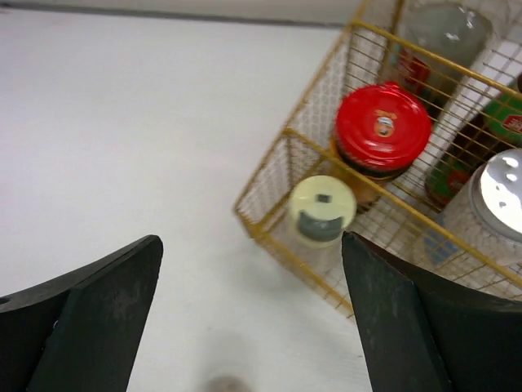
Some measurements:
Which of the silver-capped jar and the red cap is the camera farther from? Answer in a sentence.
As for the silver-capped jar and the red cap, the farther away is the red cap.
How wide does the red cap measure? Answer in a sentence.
The red cap is roughly 2.5 in across.
